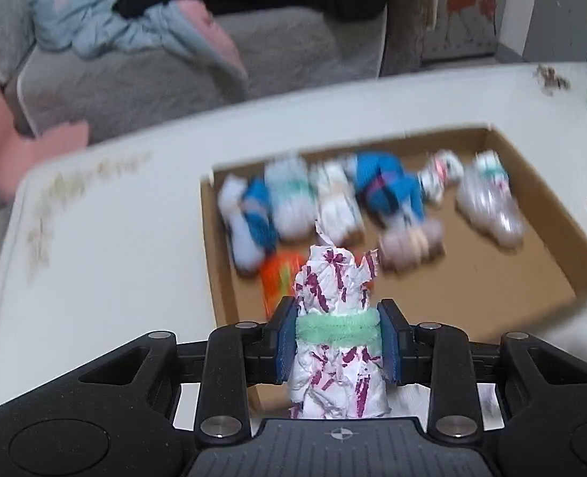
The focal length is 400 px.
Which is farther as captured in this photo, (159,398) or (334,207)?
(334,207)

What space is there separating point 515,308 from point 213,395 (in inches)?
12.15

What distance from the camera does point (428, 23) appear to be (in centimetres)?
115.6

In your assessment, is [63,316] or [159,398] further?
[63,316]

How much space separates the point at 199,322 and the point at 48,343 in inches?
6.24

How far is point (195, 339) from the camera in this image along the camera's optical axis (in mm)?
320

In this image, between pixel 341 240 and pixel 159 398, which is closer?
pixel 159 398

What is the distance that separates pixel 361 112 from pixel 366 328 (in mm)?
424

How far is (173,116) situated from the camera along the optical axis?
110.5 cm

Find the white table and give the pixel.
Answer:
[129,239]

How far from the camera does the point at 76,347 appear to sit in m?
0.318

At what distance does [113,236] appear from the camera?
39.8cm

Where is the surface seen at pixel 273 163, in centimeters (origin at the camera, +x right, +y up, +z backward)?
(-2.0, 7.2, -37.9)

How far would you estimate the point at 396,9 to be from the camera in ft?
3.529

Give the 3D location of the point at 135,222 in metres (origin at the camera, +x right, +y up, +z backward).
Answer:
(-0.171, 0.016, -0.408)

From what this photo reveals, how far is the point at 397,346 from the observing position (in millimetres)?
107

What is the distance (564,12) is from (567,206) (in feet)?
4.019

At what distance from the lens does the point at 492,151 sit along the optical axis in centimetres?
39.6
